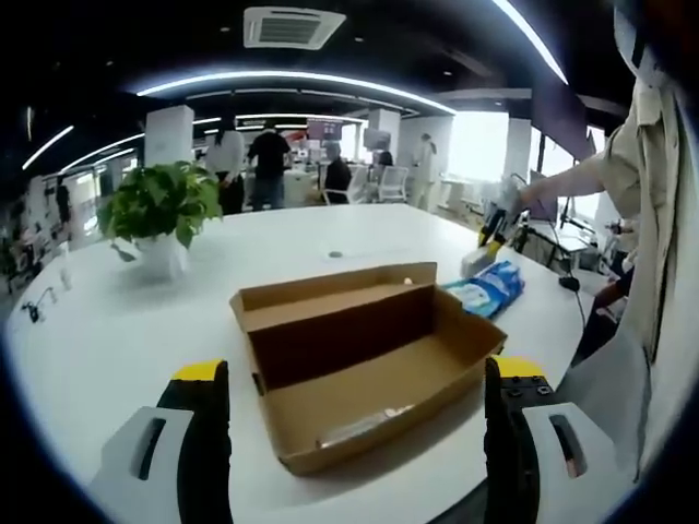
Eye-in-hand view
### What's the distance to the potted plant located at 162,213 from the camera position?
357 millimetres

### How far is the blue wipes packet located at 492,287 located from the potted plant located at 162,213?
754 millimetres

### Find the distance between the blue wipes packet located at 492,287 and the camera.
462 millimetres

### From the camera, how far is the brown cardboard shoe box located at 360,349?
325 millimetres

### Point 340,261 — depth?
613 millimetres

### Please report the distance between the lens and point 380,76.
3581 millimetres

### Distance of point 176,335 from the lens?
300 millimetres

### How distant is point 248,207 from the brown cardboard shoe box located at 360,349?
3000 millimetres

